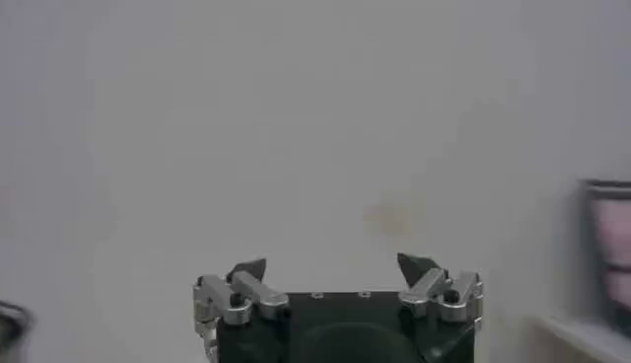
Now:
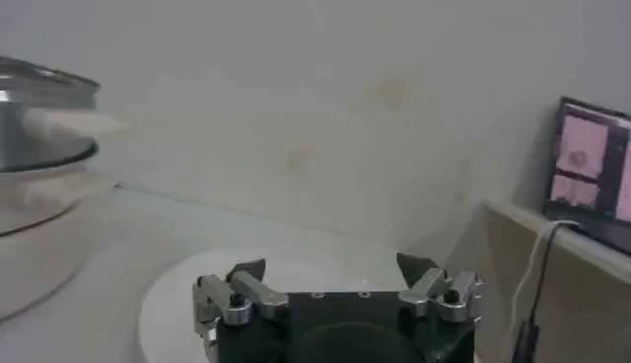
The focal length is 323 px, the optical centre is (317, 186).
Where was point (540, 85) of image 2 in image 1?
[552, 173]
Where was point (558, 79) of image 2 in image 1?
[569, 163]
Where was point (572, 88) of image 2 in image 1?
[589, 169]
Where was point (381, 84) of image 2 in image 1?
[373, 211]
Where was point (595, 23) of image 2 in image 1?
[586, 101]
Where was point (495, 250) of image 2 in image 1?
out of view
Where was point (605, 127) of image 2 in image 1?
out of view
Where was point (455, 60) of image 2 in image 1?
[448, 169]
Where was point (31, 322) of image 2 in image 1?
out of view
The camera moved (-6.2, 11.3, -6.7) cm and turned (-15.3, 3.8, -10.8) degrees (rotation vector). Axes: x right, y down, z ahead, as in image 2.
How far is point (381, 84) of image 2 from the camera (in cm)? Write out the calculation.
Same point in image 1: (373, 211)
Lens distortion: small
Without the rotation = (373, 211) rotated by (15.3, -3.8, 10.8) degrees = (354, 133)
Disparity in y = 133 − 84 = 49 px
Pixels from centre = 133 − 186 = -53 px
Depth = (focal length × move down − pixels from centre × move ahead) / disparity = (323 × 11.3 − (-53) × (-6.7)) / 49 = (3649.9 − 355.1) / 49 = 3294.8 / 49 = 67.2 cm
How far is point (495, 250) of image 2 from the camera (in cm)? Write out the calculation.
Same point in image 1: out of view, so can't triangulate
Estimated depth ≈ 77.3 cm
